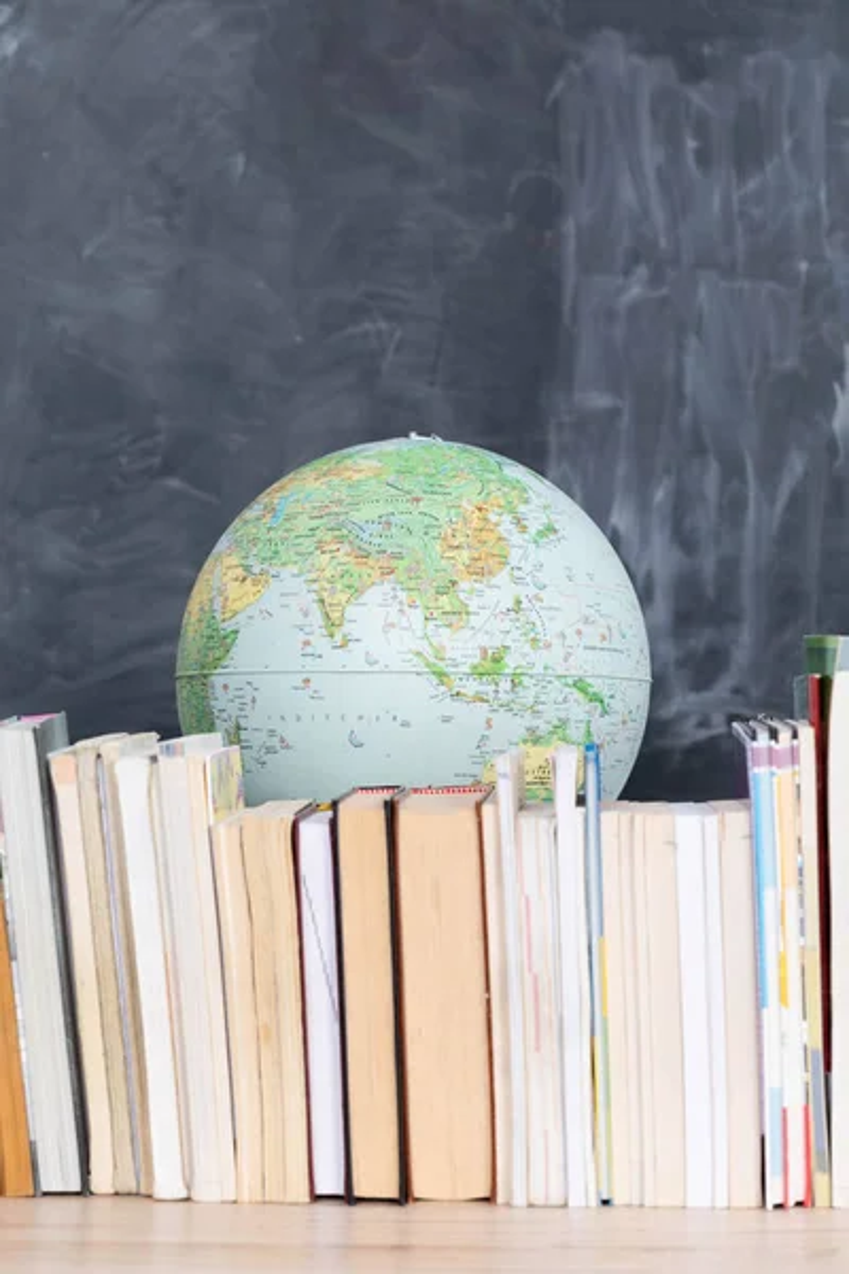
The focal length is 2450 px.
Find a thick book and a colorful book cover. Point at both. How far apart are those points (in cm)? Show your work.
Thick book: at (200, 954), depth ≈ 125.3 cm
Colorful book cover: at (765, 956), depth ≈ 122.2 cm
Difference across the image ≈ 28.4 cm
Depth difference = 125.3 - 122.2 = 3.1 cm
Total distance = sqrt(difference across the image^2 + depth difference^2) = sqrt(28.4^2 + 3.1^2) = 28.6 cm
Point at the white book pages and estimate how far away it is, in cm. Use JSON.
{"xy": [512, 960], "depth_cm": 123.3}
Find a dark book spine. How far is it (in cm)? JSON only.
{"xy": [397, 994], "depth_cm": 124.2}
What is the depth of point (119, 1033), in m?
1.285
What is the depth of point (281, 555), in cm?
148.9
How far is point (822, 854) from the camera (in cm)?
123.4
